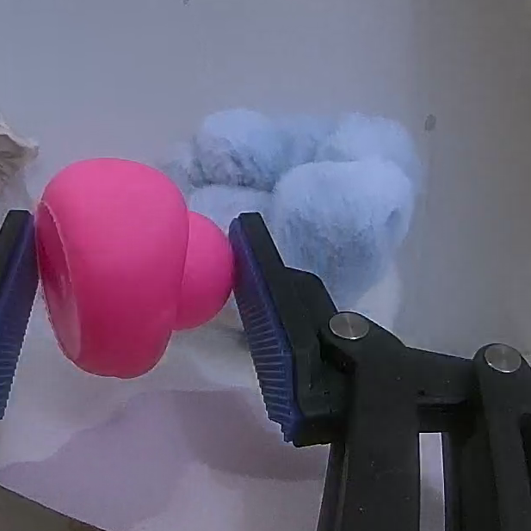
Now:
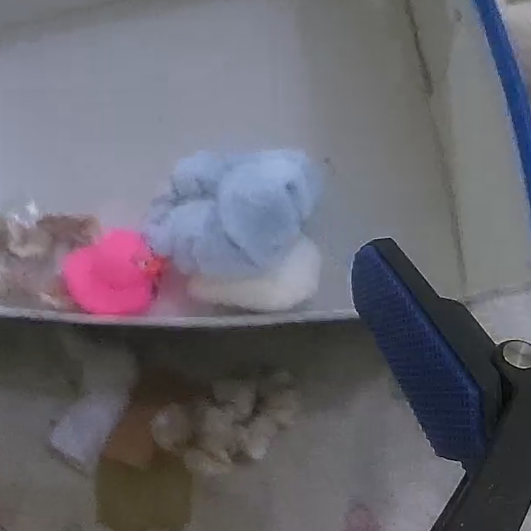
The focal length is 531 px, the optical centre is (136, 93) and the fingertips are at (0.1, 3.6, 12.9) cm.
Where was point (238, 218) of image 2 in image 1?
[296, 248]
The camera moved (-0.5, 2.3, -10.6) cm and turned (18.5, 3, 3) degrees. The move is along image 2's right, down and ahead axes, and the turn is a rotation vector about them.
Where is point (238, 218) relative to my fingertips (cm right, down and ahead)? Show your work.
In image 1: (296, 248)
Lens distortion: large, but it has little effect on this depth
With the camera's turn undone = (296, 248) rotated by (-18.5, -3, -3) degrees = (303, 447)
Parallax in y = 447 - 218 = 229 px
Pixels from centre = 447 - 93 = 354 px
Depth = (focal length * move down - pixels from centre * move ahead) / parallax = (531 * 2.3 - 354 * (-10.6)) / 229 = (1221.3 - (-3752.4)) / 229 = 4973.7 / 229 = 21.7 cm
Right of the camera ~ 4.3 cm
Down from the camera ~ 5.3 cm
From the fingertips = (right, down, depth) - fingertips = (4.3, 5.3, 21.7) - (0.1, 3.6, 12.9) = (4.2, 1.7, 8.8) cm
Between the fingers? no
